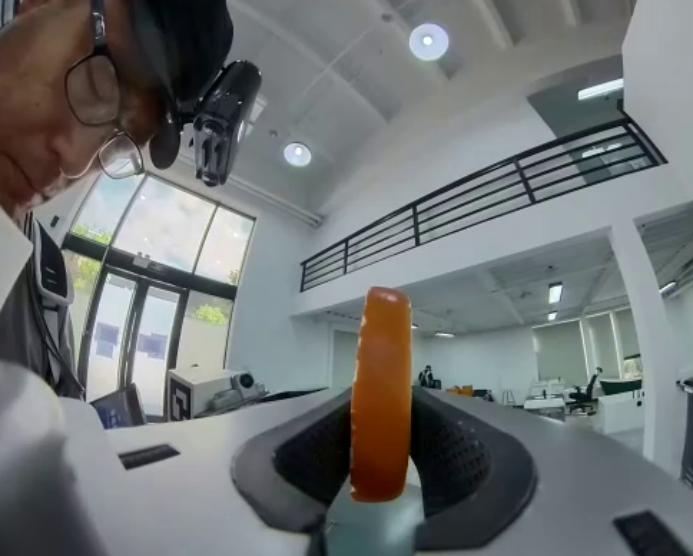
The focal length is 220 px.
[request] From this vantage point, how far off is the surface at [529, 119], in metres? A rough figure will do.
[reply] 2.03 metres
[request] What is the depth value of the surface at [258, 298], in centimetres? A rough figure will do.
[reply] 450 centimetres
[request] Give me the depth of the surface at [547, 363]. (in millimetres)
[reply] 4620 millimetres
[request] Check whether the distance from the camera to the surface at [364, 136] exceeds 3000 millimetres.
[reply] yes
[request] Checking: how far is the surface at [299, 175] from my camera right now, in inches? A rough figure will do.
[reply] 217 inches
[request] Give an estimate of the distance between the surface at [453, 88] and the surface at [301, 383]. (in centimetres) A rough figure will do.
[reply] 680 centimetres
